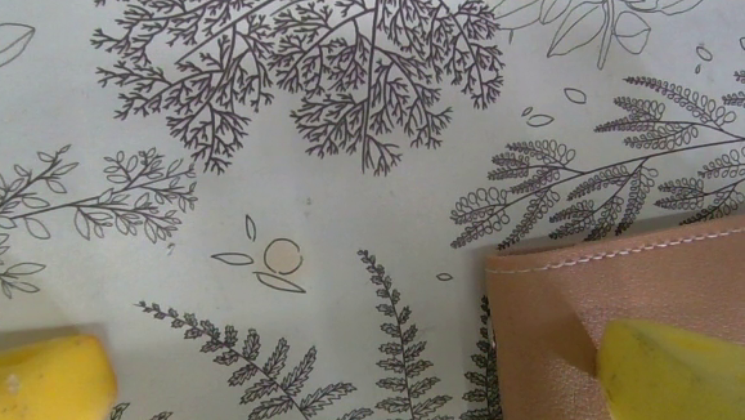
Query: Distance of the card holder near (553, 345) from the lens? No need to be exact. Tell me briefly.
Result: Looks like 4 inches.
Query: hand lined up w/ the card holder near (553, 345) to within 0.69 inches?
Result: nope
